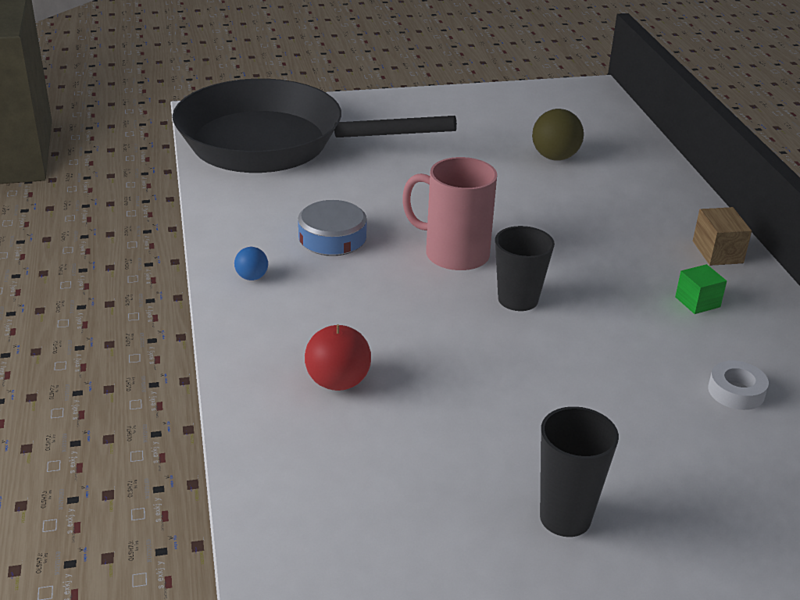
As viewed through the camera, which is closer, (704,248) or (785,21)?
(704,248)

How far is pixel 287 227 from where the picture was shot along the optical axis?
138.9 cm

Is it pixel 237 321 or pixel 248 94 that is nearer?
pixel 237 321

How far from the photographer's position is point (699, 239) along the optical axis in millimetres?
1369

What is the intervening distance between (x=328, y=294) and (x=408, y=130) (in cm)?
34.7

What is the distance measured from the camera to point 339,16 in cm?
445.0

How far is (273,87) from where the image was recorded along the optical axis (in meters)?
1.653

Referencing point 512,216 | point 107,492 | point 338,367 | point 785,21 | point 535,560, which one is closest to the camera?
point 535,560

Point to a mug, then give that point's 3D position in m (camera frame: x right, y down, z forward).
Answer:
(457, 212), at (0.067, -0.103, 1.274)

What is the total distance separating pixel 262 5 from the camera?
4525mm

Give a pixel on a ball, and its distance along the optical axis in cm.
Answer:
(558,134), 151.2 cm

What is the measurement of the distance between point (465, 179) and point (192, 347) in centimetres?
144.5

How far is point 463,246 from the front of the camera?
130.1 cm

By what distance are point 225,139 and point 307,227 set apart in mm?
319

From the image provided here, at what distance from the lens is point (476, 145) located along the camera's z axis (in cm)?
159.2

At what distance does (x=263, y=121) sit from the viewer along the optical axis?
1.627 metres

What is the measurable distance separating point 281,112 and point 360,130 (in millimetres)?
182

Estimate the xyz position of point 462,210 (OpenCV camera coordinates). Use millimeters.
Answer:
(73, -104, 1272)

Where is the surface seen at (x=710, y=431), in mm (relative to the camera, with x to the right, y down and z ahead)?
(312, 132, 1094)
